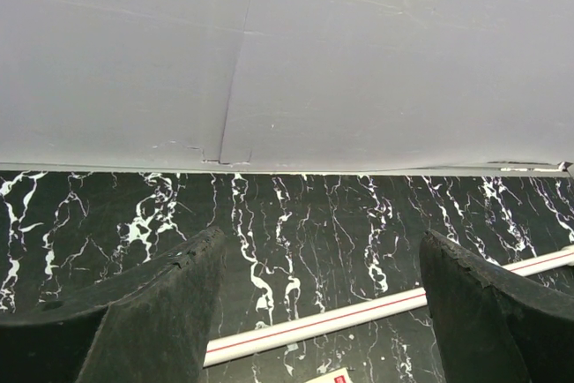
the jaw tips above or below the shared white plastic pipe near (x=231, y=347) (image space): Above.
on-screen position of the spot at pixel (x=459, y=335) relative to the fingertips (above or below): Below.
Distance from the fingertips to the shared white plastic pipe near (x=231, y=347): 32.9 cm.
